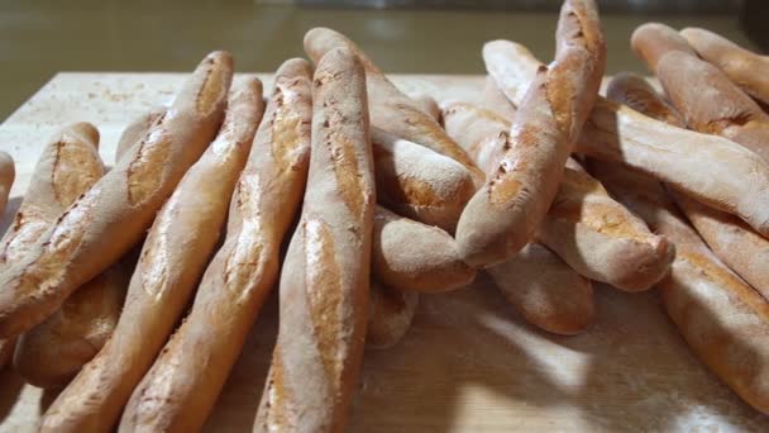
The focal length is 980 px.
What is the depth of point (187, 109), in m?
1.114
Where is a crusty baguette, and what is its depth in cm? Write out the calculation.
Pixel: (703, 291)
Edges: (605, 162), (767, 410)
Apparent span = √((767 - 605)² + (410 - 162)²) = 296 px
True span ≈ 29.0 cm
Depth = focal length × true span / apparent span = 980 × 29.0 / 296 = 96.0 cm
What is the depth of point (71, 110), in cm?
142.2
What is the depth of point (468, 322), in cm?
101.9
